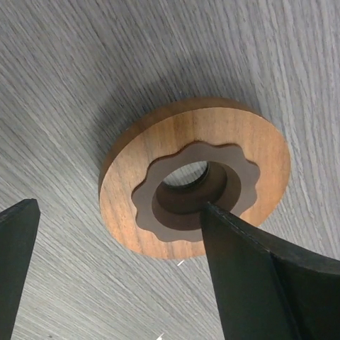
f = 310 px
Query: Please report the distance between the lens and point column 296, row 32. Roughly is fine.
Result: 15 centimeters.
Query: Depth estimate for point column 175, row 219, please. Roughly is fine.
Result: 17 centimeters.
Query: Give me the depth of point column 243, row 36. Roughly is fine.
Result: 15 centimeters.
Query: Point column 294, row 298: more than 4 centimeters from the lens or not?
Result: Yes.
